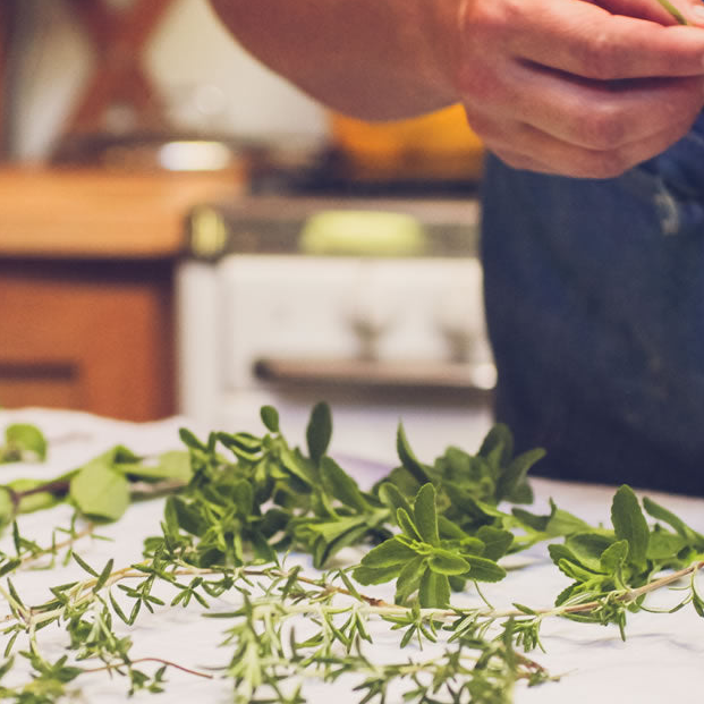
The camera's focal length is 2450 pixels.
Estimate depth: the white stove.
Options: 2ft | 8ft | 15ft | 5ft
8ft
